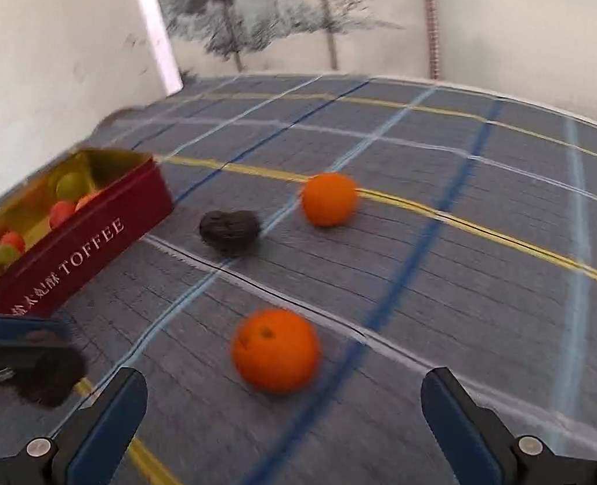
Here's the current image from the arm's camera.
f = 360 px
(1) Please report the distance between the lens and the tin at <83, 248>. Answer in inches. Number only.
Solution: 9
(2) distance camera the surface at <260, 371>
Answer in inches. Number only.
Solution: 5
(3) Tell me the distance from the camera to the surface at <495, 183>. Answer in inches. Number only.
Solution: 10
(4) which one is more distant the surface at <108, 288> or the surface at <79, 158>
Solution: surface at <79, 158>
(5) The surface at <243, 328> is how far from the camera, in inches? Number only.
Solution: 6
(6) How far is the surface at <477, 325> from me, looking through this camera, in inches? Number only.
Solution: 6
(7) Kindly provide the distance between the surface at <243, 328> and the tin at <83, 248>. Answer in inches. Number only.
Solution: 6
